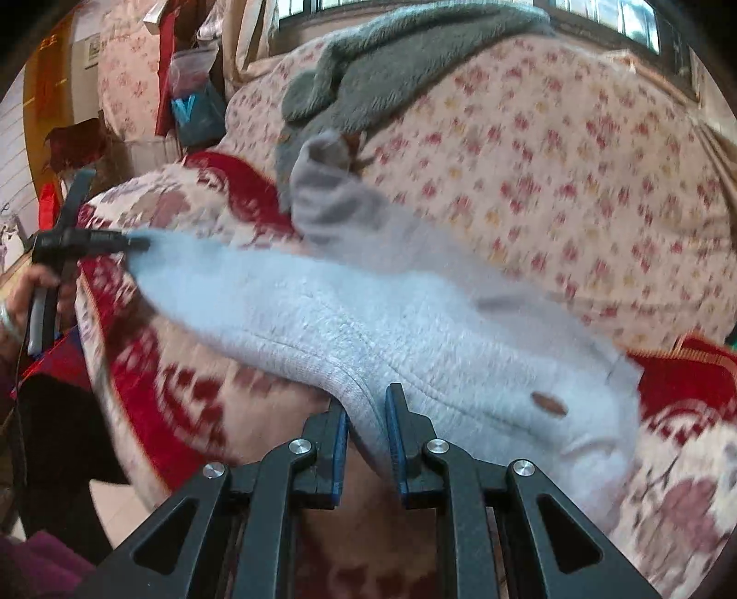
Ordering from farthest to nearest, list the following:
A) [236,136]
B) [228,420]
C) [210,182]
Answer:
[236,136] > [210,182] > [228,420]

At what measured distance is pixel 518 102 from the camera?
33.1cm

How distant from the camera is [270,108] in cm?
61.4

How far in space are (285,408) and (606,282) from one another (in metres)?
0.49

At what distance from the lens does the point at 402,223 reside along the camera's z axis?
482mm

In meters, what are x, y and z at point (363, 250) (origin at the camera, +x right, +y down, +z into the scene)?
(-0.002, -0.109, 0.454)

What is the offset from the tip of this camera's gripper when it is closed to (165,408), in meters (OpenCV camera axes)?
(-0.212, 0.061, 0.105)

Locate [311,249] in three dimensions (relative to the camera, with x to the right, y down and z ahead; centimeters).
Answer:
(-9.4, -12.0, 48.5)

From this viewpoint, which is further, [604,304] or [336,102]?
[336,102]

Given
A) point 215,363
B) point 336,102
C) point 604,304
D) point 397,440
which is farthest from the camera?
point 336,102

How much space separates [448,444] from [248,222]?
637mm

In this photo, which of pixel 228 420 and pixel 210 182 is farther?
pixel 210 182

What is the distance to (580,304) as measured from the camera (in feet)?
1.16

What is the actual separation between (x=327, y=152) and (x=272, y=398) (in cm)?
39.2

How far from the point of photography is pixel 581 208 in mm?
338

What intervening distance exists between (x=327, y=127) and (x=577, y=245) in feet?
1.69

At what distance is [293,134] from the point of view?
22.25 inches

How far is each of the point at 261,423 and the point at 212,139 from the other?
3.859 feet

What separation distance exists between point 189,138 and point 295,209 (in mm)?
859

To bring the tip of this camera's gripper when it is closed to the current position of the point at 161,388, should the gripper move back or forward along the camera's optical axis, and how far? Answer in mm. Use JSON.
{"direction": "forward", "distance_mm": 119}

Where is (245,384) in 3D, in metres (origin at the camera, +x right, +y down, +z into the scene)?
(-0.119, 0.067, 0.260)

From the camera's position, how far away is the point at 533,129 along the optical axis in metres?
0.34

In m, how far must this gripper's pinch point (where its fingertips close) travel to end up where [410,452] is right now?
0.05

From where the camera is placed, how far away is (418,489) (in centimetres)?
6.6

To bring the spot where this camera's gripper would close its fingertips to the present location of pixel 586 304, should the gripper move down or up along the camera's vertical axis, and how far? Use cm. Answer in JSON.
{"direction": "up", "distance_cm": 5.7}

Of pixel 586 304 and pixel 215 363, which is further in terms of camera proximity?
pixel 586 304

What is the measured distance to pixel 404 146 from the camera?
0.47m
